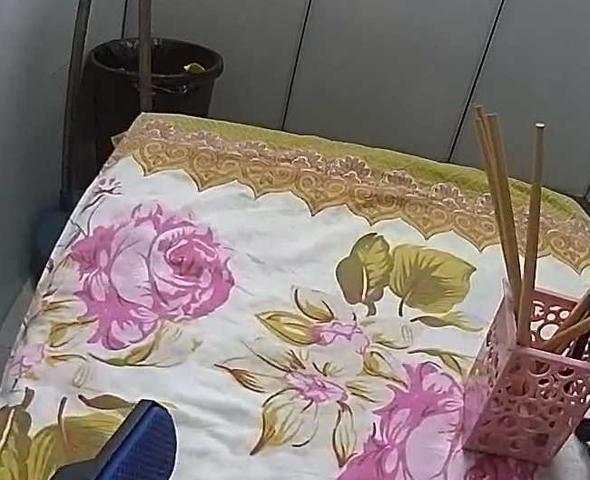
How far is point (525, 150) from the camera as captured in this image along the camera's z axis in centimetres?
127.8

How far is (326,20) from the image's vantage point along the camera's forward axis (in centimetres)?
112.3

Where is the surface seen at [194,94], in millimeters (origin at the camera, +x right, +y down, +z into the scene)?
(-181, -252, 950)

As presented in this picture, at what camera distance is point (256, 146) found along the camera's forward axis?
26.11 inches

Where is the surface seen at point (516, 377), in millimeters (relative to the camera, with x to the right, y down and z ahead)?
(133, 85, 315)

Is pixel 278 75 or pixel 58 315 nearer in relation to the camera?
pixel 58 315

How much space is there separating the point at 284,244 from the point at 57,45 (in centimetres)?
58.2

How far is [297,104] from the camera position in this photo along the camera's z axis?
48.60 inches

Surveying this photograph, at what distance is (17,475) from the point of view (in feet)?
0.905

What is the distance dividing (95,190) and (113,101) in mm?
435

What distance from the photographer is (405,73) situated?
3.888 ft

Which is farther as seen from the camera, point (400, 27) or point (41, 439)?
point (400, 27)

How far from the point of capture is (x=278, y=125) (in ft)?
4.141

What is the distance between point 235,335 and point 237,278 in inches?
2.51

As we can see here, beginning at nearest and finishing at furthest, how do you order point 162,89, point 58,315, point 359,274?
point 58,315 → point 359,274 → point 162,89

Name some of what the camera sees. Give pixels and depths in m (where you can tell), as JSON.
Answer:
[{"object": "black bin", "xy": [157, 80]}, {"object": "pink perforated holder", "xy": [529, 385], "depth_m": 0.319}, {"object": "flowered tablecloth", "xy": [261, 348], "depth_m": 0.409}]

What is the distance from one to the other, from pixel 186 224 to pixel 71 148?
43.5 centimetres

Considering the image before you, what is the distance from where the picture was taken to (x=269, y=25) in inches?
44.69
